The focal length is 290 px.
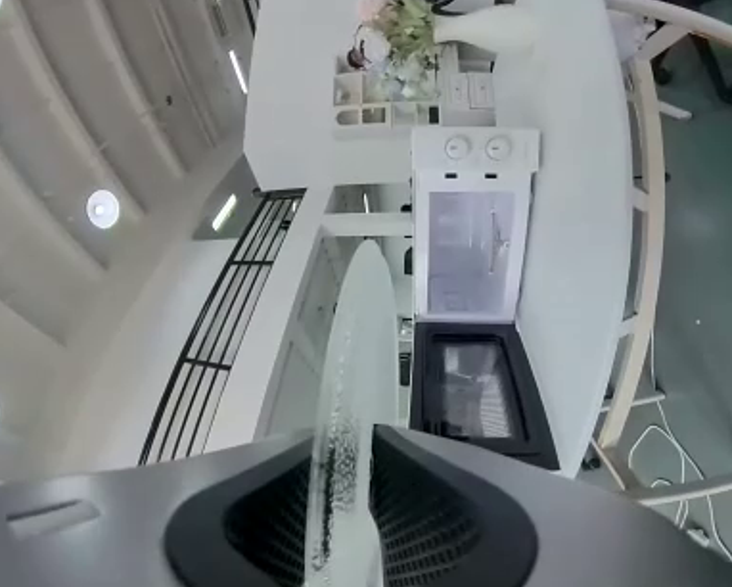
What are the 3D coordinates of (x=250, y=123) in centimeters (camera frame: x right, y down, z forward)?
(-151.0, -221.4, 333.4)

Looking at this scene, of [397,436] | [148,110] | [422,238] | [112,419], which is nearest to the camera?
[397,436]

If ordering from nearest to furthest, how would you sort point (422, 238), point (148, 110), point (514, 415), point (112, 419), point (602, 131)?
point (602, 131) → point (514, 415) → point (422, 238) → point (112, 419) → point (148, 110)

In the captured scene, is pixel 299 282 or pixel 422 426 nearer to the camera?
pixel 422 426

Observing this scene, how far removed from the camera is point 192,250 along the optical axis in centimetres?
388.7

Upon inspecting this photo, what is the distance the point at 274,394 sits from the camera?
284.5cm

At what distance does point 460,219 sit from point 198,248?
430.2 cm

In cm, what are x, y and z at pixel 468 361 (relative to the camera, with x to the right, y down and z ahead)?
(22.0, 14.6, 59.5)

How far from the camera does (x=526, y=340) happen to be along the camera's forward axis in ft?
1.940

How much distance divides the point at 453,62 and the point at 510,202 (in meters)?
3.226

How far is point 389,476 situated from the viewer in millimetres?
93

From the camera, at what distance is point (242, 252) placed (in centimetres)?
382.1

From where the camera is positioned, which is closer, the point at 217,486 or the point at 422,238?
the point at 217,486

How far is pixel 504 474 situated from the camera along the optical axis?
7.1 centimetres

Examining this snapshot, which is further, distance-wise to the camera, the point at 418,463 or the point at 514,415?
the point at 514,415

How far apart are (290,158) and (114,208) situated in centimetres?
240.8

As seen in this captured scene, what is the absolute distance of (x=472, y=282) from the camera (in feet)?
2.090

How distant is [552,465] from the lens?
1.185 feet

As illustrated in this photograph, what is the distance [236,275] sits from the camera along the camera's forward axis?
3.600 metres

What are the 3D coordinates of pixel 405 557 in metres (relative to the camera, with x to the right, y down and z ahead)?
(0.014, 0.092, 0.080)

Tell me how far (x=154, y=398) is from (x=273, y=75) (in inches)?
154.40

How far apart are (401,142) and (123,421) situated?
4.571 m

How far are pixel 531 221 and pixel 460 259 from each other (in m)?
0.174
